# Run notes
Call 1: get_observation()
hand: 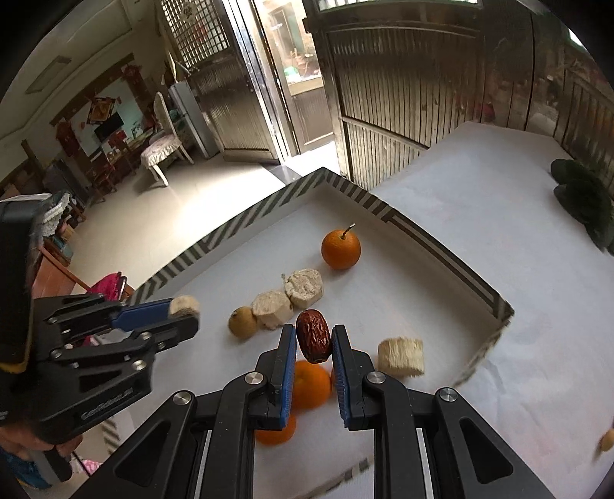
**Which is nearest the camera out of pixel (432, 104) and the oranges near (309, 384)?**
The oranges near (309, 384), it seems.

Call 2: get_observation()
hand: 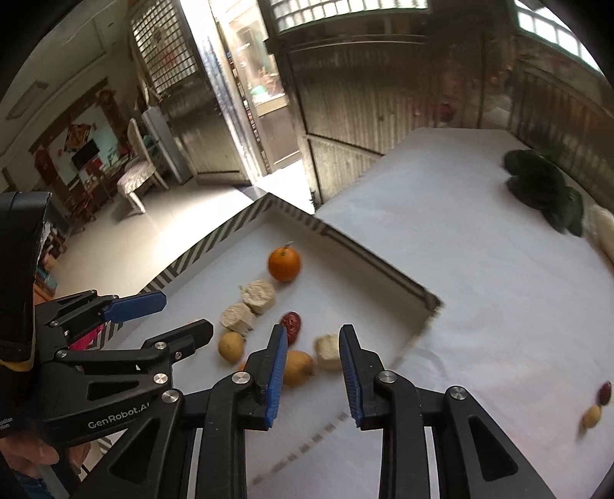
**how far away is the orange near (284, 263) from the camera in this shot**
I'd estimate 0.210 m.

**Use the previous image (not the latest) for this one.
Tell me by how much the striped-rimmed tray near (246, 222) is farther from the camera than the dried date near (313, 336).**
The gap is 0.110 m.

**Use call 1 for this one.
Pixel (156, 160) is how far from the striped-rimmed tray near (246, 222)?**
Just about 2.552 m.

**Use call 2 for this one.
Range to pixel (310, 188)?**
Depth: 1.270 m.

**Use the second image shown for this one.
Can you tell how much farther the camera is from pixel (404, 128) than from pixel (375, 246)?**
Estimated 0.336 m.

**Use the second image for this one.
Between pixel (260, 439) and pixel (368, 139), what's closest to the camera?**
That would be pixel (260, 439).

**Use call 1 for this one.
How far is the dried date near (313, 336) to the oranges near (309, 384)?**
Somewhere around 0.038 m.

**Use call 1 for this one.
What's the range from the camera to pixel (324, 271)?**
Close to 0.200 m.

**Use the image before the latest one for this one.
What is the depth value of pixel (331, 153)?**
Estimated at 1.753 m.

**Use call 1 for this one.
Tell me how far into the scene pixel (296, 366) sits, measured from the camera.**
Around 0.139 m.

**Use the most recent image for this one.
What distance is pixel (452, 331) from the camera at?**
Pixel (452, 331) sits about 0.168 m away.

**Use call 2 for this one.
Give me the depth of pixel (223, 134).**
Pixel (223, 134) sits about 1.501 m away.

